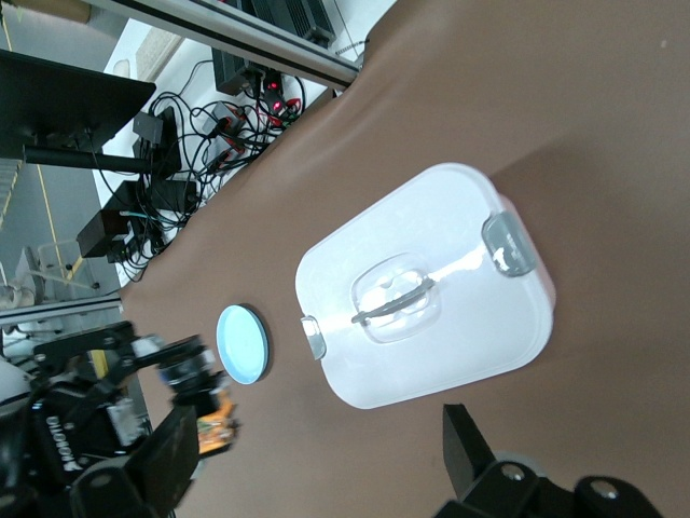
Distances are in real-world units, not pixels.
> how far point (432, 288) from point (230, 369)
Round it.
27 in
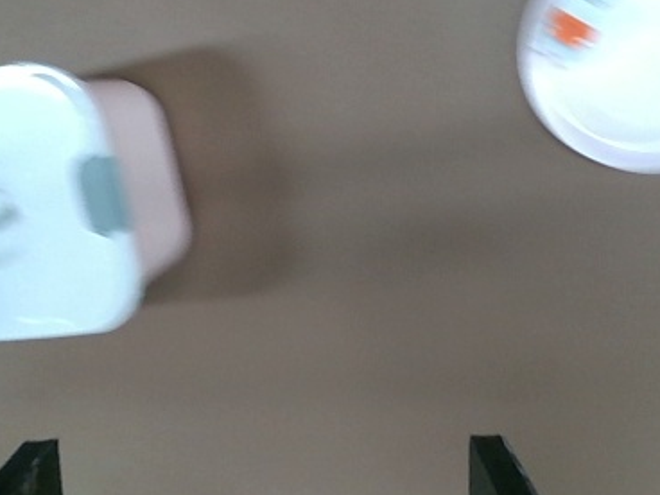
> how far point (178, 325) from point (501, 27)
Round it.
18 in
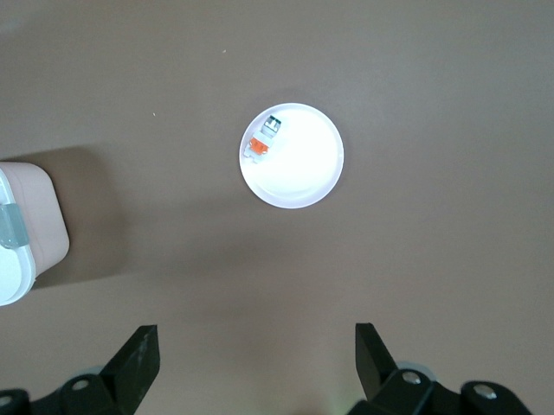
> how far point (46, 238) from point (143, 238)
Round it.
6 in
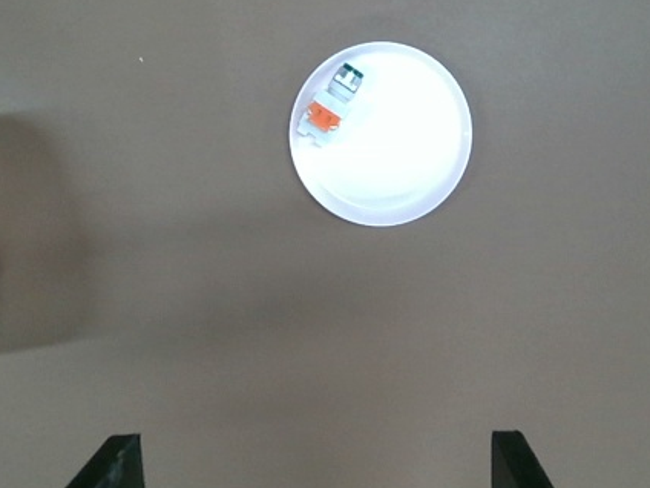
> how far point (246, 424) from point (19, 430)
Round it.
11 in
